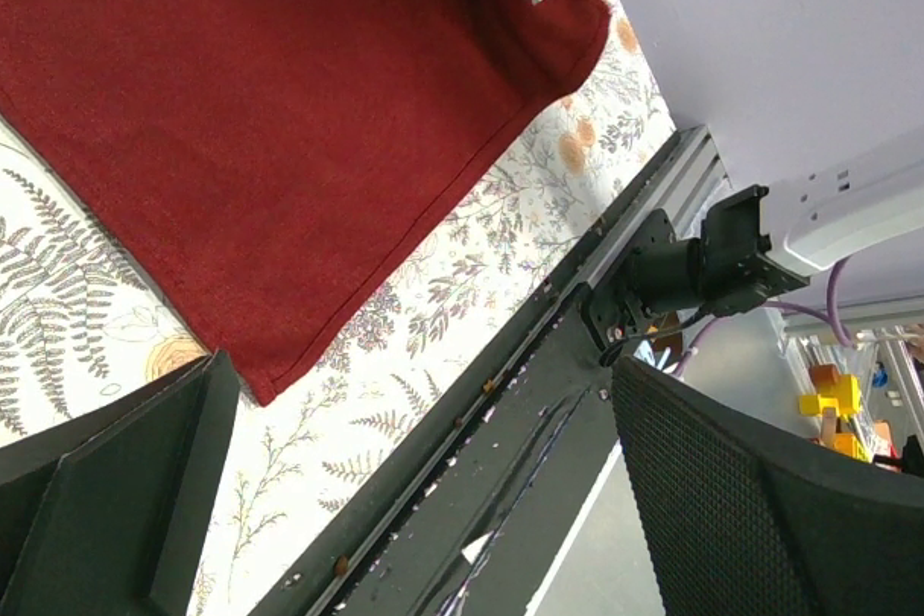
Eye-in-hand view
Along where the gripper points, the separation between its tips and the cloth at 271,110 is 23.8 cm.
The lateral shift required before the jaws line up with the cloth at 271,110 is 9.0 cm to the left.
